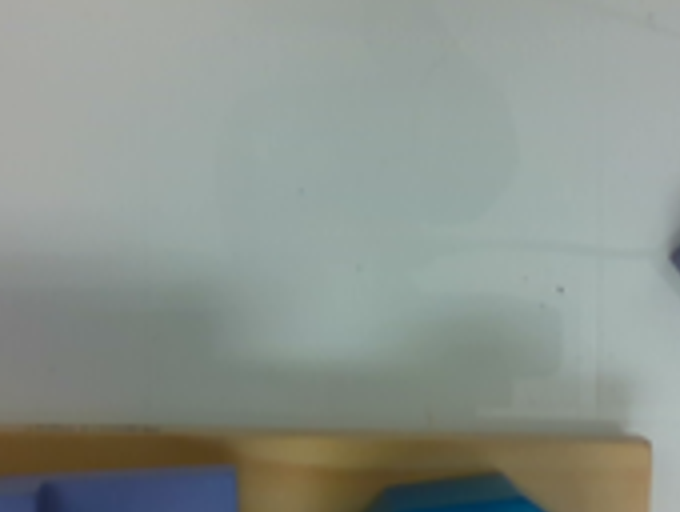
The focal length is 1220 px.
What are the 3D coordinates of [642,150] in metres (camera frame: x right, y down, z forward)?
(0.078, -0.027, 0.317)

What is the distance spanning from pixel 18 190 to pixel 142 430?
6.7cm

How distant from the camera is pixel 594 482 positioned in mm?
303

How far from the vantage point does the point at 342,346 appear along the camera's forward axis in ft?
1.03

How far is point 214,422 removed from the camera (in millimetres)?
314

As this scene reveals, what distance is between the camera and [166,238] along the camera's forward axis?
31.3 cm

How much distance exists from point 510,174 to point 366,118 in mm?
40

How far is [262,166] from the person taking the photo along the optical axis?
0.31 meters

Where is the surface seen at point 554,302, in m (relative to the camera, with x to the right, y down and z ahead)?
(0.056, 0.012, 0.317)

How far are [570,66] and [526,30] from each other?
0.01m

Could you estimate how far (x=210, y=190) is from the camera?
31.3 centimetres

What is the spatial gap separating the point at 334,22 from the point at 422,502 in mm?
122

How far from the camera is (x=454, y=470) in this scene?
301 mm

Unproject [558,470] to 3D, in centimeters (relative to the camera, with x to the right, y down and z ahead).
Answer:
(5.5, 5.4, 30.3)

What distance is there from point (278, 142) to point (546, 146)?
0.225 ft

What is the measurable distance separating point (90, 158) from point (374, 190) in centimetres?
7.1

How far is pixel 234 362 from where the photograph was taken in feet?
1.03

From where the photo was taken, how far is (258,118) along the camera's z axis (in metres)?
0.31
